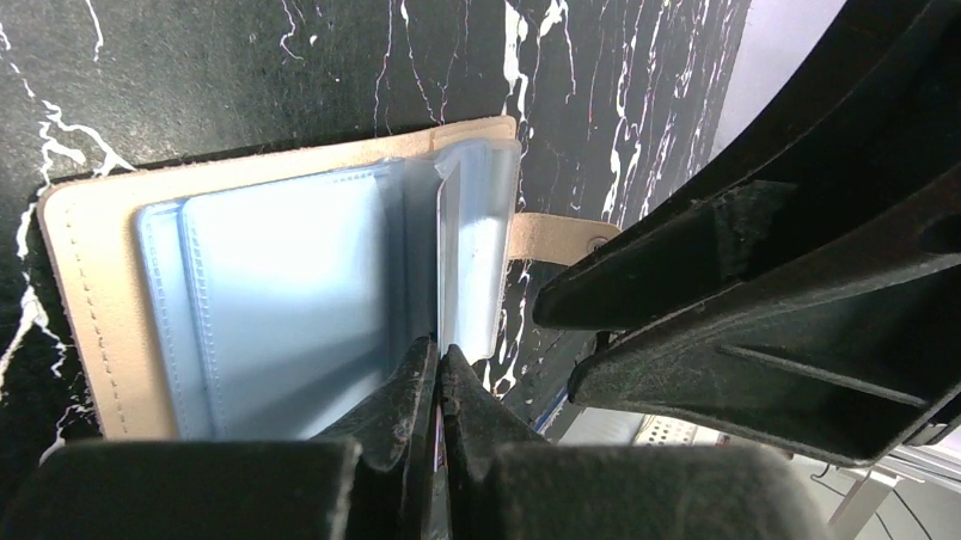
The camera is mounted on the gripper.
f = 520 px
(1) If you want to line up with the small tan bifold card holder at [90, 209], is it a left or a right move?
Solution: left
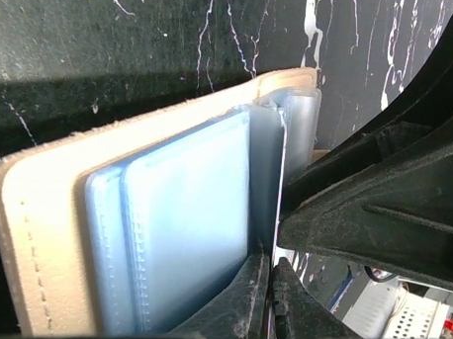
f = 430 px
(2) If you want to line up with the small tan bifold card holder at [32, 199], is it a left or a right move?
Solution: left
